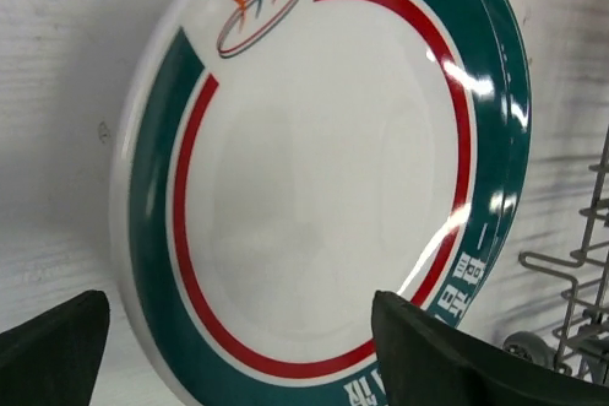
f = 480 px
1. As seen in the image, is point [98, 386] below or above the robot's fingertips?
below
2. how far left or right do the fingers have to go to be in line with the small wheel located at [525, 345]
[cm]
right by 20.0
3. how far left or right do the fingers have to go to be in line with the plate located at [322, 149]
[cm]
right by 3.6
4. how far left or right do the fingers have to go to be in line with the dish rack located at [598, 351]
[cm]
right by 22.4
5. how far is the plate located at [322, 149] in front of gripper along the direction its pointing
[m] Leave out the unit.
0.094
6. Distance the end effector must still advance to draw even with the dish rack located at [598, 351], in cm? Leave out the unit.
5.8
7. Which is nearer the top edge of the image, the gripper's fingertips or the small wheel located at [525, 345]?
the gripper's fingertips
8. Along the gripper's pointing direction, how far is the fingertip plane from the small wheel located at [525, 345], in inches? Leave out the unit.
3.2
